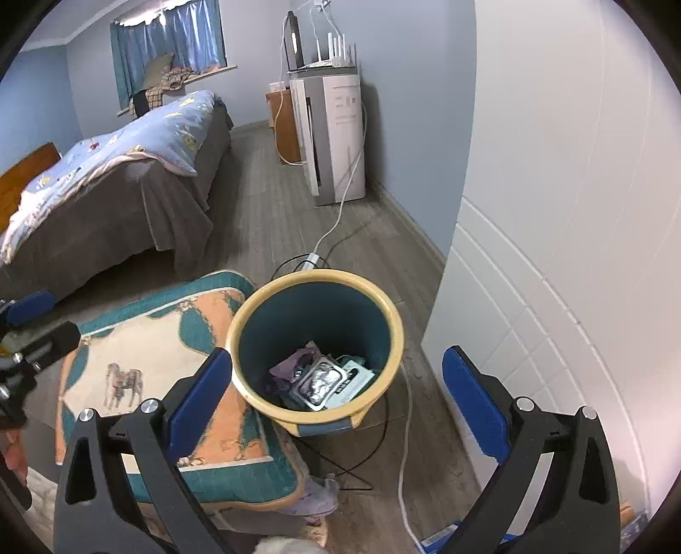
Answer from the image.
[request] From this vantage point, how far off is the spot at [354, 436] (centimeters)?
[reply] Depth: 48.2 cm.
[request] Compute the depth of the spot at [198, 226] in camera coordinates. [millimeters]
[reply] It's 901 mm away.
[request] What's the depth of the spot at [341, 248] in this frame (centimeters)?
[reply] I'd estimate 91.4 cm.
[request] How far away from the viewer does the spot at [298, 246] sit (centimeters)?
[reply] Estimated at 94.7 cm.
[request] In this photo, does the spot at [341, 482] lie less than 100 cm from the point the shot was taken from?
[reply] Yes
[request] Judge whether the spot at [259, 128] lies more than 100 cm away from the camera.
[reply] Yes
